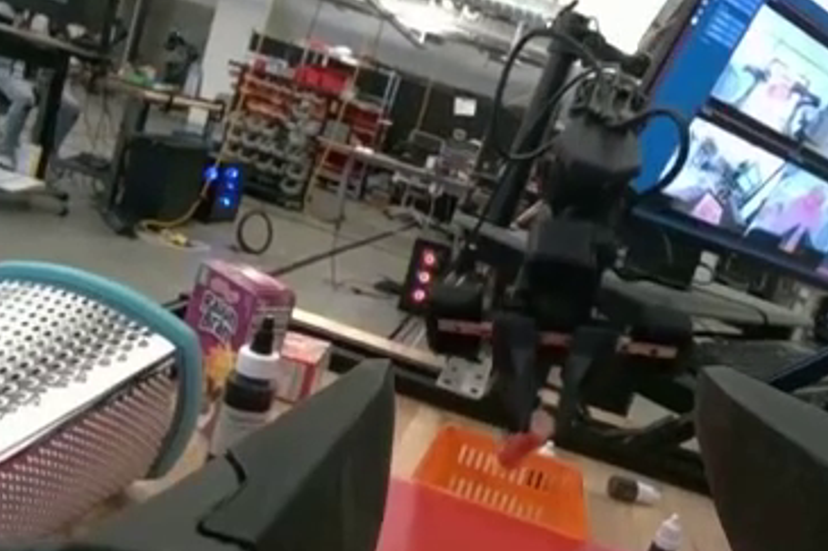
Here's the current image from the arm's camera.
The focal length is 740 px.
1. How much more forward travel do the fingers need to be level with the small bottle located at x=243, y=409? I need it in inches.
about 12.4 in
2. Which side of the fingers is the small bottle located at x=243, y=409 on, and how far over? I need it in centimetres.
left 16.4 cm
